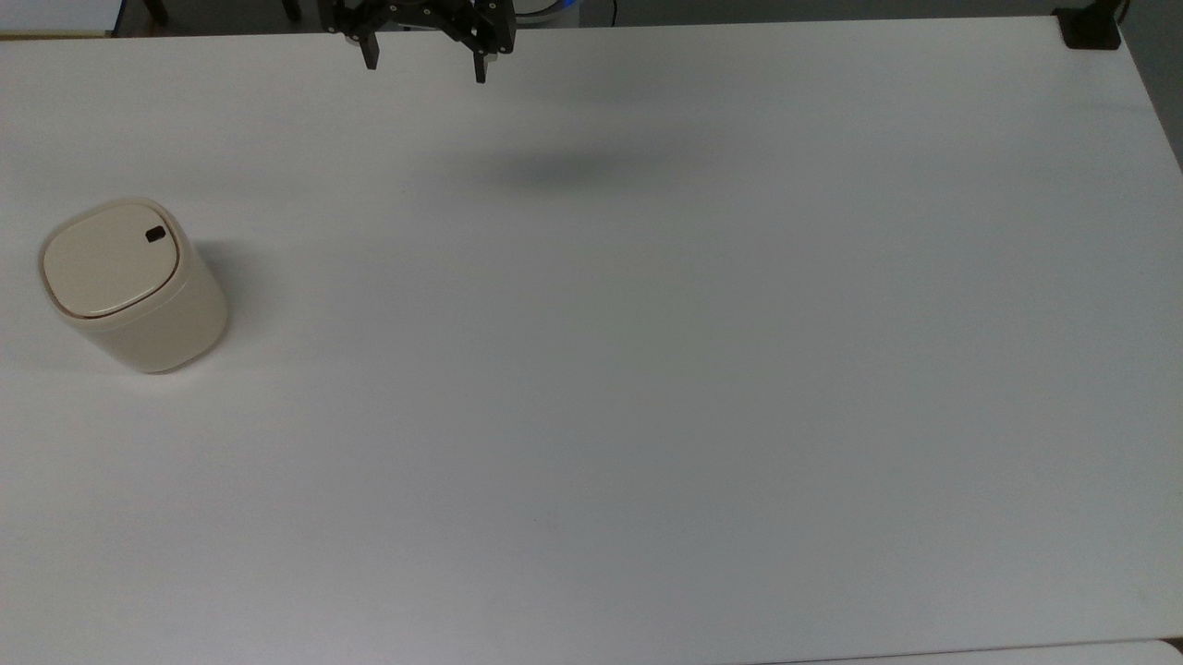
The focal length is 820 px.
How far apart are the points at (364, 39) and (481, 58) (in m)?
0.095
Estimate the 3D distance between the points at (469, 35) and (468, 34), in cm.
0.1
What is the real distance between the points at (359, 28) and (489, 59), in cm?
10.3
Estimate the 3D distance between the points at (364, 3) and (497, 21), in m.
0.112
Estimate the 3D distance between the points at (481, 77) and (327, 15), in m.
0.127
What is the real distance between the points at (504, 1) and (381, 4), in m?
0.092
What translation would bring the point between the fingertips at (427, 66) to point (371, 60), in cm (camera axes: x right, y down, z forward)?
-4.3, 0.0, -1.7
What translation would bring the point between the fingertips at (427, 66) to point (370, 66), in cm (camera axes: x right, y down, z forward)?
-4.6, 0.3, -0.9
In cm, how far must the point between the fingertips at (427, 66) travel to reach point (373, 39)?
4.8
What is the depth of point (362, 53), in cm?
67.7
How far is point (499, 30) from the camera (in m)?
0.632
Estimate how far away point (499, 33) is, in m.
0.636
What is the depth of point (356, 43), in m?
0.673
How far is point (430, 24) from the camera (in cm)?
62.4
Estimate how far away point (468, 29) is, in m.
0.641
